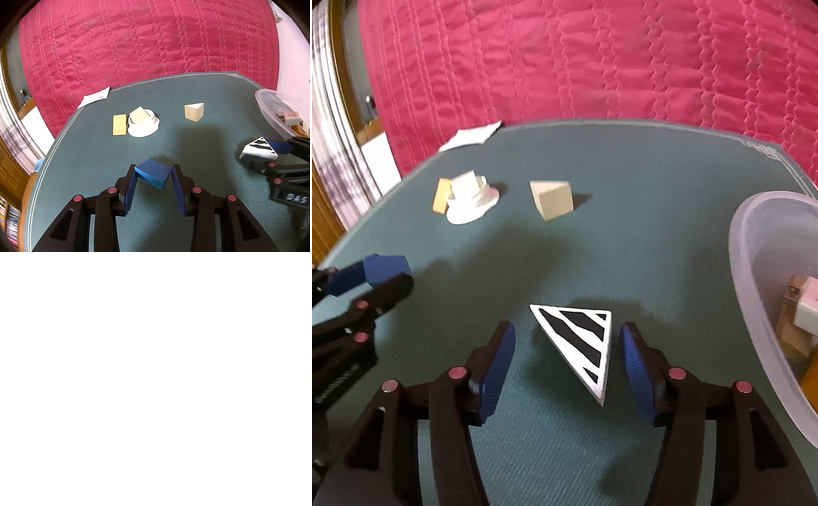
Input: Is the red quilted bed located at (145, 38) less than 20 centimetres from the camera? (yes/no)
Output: No.
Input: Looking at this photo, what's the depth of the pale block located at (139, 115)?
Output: About 22.3 centimetres.
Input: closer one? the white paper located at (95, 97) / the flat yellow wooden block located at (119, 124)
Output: The flat yellow wooden block.
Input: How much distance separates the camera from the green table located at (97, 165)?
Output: About 18.6 centimetres.
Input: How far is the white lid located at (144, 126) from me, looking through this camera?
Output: About 21.1 centimetres.
